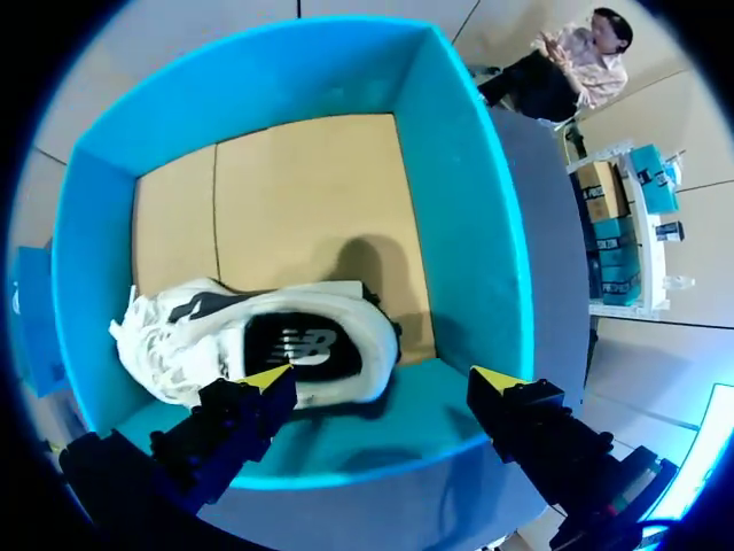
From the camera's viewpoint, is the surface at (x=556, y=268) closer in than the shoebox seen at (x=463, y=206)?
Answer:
no
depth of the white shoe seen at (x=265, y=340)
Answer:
17.2 cm
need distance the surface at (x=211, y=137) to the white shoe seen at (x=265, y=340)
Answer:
23.0 cm
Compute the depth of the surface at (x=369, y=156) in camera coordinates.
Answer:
23.0 cm
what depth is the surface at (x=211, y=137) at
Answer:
18.2 cm
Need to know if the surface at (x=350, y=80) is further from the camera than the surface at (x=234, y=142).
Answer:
no
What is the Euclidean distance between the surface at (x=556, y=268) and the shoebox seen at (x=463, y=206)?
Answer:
24.4 cm
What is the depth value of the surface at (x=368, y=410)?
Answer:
16.4 cm
